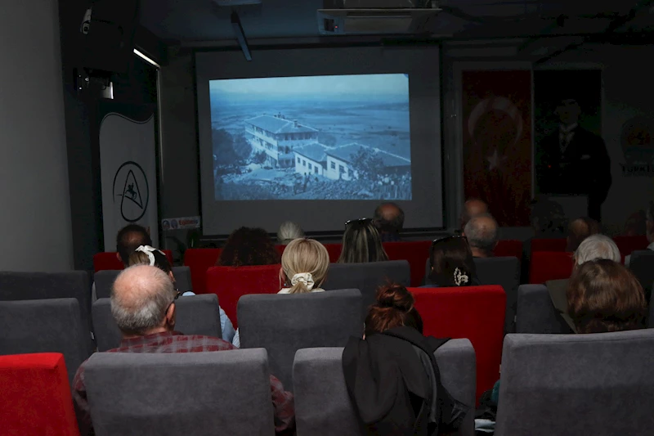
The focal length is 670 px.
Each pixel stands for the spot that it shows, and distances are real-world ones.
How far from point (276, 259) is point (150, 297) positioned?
2.21 m

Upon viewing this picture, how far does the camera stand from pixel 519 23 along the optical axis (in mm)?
8445

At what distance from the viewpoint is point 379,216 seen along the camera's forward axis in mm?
5785

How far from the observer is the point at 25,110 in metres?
5.06

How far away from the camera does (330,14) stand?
6.11m

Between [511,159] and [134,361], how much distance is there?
27.8 feet

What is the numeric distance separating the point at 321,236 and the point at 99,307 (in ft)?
22.1

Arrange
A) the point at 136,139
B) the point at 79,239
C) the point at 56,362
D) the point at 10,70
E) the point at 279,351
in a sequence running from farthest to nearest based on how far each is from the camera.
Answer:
the point at 136,139 > the point at 79,239 > the point at 10,70 > the point at 279,351 > the point at 56,362

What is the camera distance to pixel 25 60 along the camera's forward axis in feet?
16.7

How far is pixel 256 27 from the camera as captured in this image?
8625mm

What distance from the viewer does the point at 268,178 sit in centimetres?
952

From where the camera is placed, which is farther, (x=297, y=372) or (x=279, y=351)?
(x=279, y=351)

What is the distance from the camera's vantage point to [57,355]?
189cm

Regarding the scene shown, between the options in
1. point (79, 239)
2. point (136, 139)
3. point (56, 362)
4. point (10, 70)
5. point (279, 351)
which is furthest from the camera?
point (136, 139)

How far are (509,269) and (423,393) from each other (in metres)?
2.30

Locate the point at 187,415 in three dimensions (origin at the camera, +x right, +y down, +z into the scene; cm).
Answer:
(-39, 56, 190)

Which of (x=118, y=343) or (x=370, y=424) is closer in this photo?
(x=370, y=424)

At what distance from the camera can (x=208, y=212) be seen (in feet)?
31.4

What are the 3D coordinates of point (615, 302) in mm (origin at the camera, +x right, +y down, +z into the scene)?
(1027, 299, 2391)

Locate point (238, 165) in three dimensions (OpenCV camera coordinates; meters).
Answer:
(-1.25, -0.74, 9.52)

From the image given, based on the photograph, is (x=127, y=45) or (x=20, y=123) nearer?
(x=20, y=123)

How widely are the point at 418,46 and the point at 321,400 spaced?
8048mm

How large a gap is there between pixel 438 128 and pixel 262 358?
7970 millimetres
